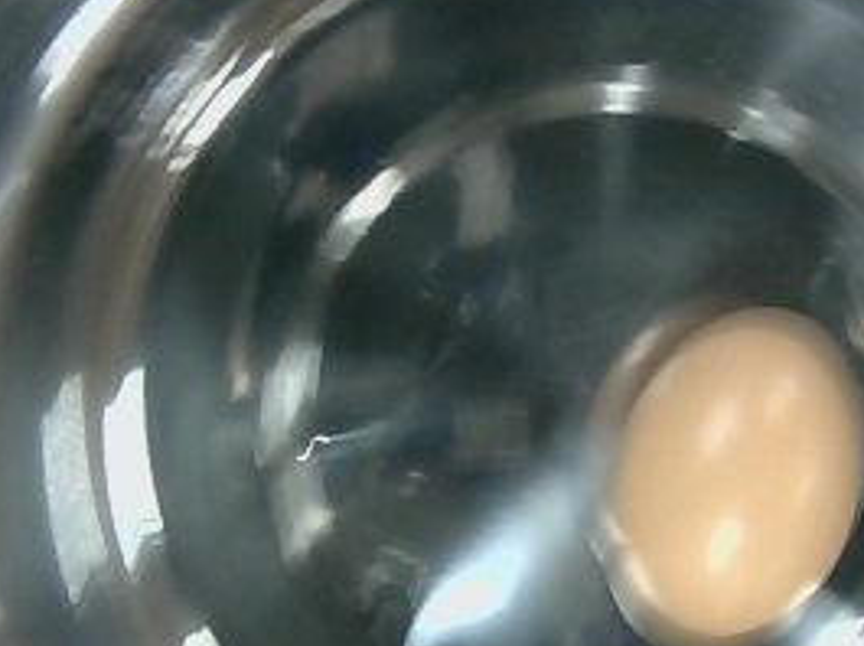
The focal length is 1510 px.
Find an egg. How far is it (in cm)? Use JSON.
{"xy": [702, 504], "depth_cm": 29.3}
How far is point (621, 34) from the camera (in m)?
0.295
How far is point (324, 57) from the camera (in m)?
0.272
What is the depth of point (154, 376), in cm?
27.7
